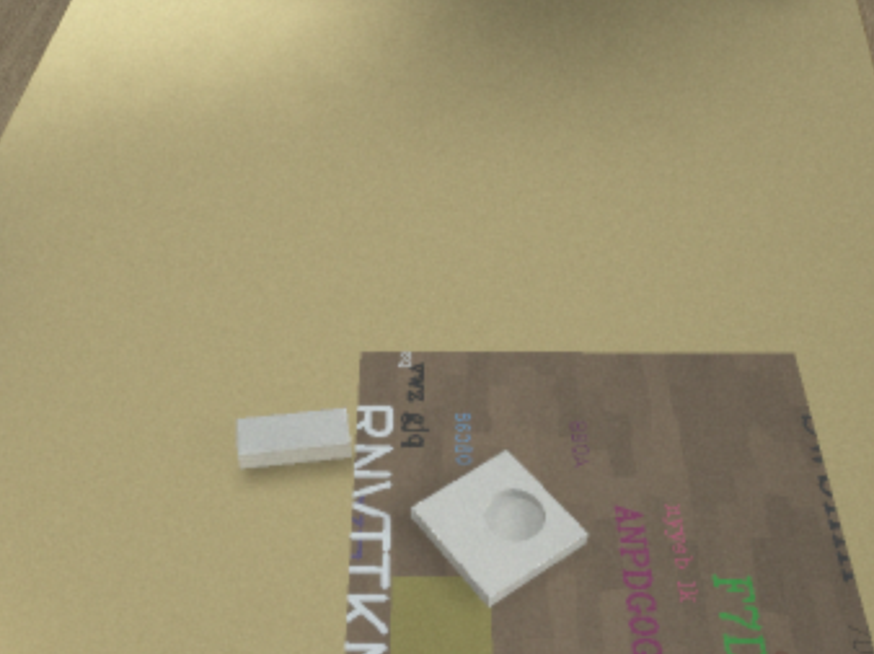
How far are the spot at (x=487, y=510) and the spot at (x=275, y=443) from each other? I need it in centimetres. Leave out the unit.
11
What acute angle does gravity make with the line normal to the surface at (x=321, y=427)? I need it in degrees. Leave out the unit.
0
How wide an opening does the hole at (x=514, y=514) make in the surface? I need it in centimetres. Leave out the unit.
3
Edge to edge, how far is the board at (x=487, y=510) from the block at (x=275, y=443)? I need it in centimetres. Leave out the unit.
5
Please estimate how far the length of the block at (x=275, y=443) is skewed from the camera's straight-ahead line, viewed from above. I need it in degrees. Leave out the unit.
81
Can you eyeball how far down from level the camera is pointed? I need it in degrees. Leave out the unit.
48
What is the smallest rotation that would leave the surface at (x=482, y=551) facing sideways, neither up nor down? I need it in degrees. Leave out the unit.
90
